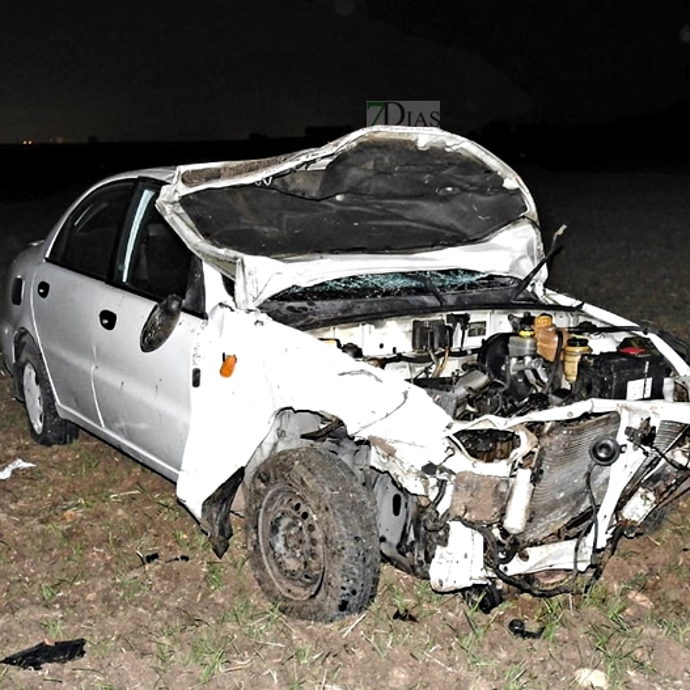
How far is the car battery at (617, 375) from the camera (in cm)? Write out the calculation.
Endpoints: (578, 370), (668, 375)
Actual size ~ 37.1 cm
Size in the image = sqrt((668 - 578)**2 + (375 - 370)**2) = 90 px
Focal length ~ 1090 px
Depth = focal length * actual size / size in the image = 1090 * 37.1 / 90 = 449.3 cm
